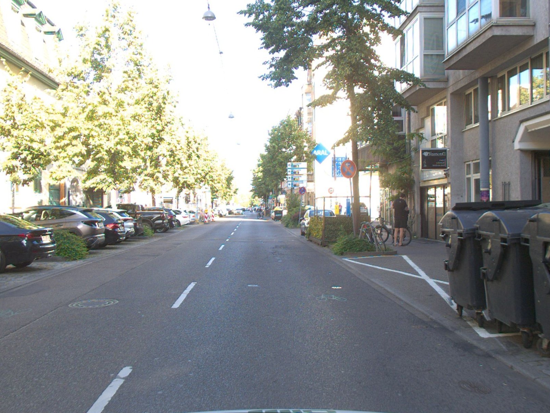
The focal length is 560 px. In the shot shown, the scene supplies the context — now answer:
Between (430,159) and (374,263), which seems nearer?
(374,263)

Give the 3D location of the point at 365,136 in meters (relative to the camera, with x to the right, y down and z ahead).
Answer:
(2.60, -1.92, 15.98)

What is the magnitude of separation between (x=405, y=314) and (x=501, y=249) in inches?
89.5

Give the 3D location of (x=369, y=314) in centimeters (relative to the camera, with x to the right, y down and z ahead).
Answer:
(137, 150, 811)

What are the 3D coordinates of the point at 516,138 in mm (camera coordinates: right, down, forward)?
(5735, -1533, 13314)

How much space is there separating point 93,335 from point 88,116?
926 inches

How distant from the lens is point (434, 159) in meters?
21.2

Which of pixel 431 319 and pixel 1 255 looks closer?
pixel 431 319

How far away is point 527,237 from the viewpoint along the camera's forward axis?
5.85 m

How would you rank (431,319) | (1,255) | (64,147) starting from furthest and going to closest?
(64,147) > (1,255) > (431,319)

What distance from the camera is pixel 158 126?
29.1m

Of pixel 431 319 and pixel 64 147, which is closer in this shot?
pixel 431 319

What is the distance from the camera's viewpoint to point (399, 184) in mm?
25467

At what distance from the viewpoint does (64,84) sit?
29674mm

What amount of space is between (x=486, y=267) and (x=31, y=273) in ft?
36.0

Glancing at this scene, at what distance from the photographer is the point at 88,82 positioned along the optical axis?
89.3ft

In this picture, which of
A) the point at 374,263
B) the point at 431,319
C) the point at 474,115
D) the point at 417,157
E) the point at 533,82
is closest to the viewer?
the point at 431,319

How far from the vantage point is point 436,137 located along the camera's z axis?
76.2 feet

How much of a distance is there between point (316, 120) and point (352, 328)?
2292 inches

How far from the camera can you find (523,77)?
1691cm

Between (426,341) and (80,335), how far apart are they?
4.10 meters

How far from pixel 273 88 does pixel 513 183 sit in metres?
8.20

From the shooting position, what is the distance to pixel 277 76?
18.1 meters
